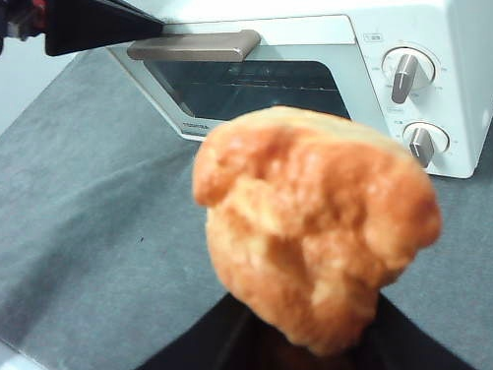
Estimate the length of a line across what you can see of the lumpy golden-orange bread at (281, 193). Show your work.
Real size ≈ 4.6 cm
Edge pixels: (209, 135), (393, 282)
Apparent size = √((393 − 209)² + (282 − 135)²) = 236 px
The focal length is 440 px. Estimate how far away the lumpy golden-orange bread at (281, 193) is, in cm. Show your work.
Distance from the camera = focal length × real size ÷ apparent size = 440 × 4.6 ÷ 236 = 8.6 cm
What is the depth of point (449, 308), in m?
0.353
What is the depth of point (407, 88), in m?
0.299
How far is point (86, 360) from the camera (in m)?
0.454
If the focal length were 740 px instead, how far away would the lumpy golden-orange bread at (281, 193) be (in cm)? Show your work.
Distance from the camera = focal length × real size ÷ apparent size = 740 × 4.6 ÷ 236 = 14.4 cm
